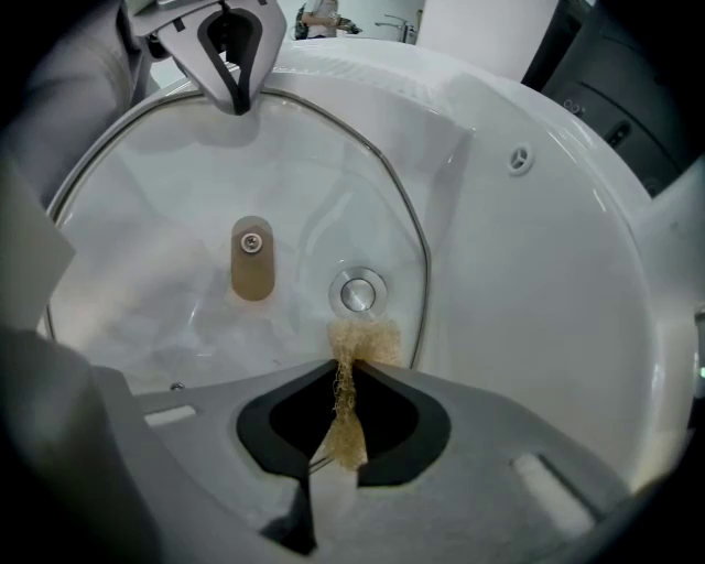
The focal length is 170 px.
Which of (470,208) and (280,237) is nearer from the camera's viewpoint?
(470,208)

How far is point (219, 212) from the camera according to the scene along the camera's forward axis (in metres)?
0.166

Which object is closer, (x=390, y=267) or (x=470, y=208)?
(x=470, y=208)

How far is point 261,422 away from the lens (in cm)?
3.9

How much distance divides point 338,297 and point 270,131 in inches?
9.87

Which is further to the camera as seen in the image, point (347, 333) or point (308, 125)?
point (308, 125)

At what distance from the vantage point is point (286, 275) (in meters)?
0.170

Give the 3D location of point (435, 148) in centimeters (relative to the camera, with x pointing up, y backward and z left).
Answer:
(15.5, -15.6, -10.2)

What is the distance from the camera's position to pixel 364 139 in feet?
0.557

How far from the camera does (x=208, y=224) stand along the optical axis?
16.0 centimetres

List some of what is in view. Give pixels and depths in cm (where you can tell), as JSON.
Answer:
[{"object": "drain", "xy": [356, 292], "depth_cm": 16.8}, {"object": "tan mesh scrubber", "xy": [358, 342]}, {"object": "lid", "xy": [165, 264]}]

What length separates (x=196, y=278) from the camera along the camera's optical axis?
0.147m

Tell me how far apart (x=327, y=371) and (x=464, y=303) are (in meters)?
0.106

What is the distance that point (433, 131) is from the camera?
0.144m

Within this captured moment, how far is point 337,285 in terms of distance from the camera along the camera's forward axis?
17.1cm

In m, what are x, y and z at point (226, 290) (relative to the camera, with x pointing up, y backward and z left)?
(-0.014, -0.154, 0.133)

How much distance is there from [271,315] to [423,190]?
230 mm

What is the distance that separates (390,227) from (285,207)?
12.5cm
